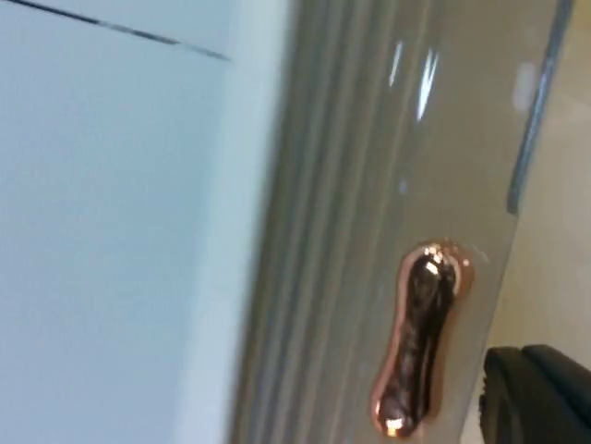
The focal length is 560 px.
viewer distance to the spot at x=513, y=360 (inches)	5.1
viewer distance to the spot at x=524, y=288 (inches)	14.3
viewer distance to the spot at x=497, y=276 (inches)	15.0
viewer distance to the spot at x=165, y=160 (inches)	15.1
viewer distance to the spot at x=200, y=166 (inches)	15.6
viewer distance to the spot at x=70, y=116 (inches)	13.4
the spot at x=21, y=18 camera depth (inches)	12.1
